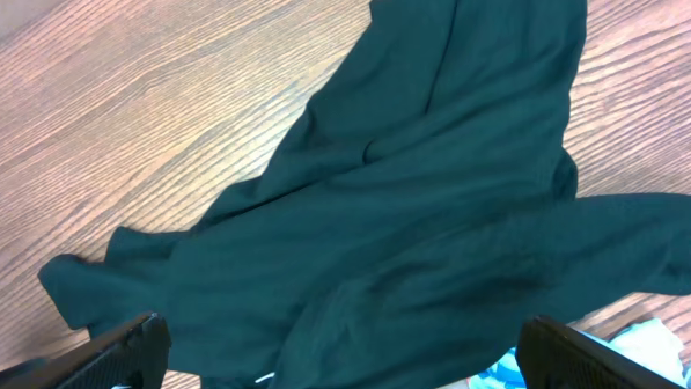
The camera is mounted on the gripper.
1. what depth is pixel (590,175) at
Its depth is about 33 centimetres.
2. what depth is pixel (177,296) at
Its depth is about 36 centimetres.
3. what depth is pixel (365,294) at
Its depth is about 33 centimetres.
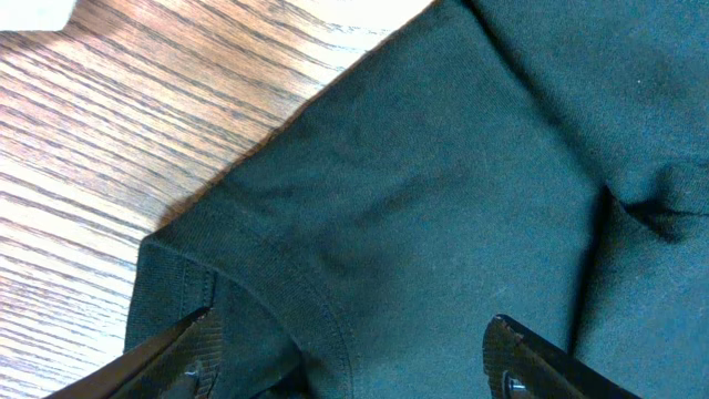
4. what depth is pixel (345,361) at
Its depth is about 15 centimetres.
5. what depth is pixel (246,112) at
Its depth is about 13 centimetres.
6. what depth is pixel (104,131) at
Its depth is about 12 centimetres.
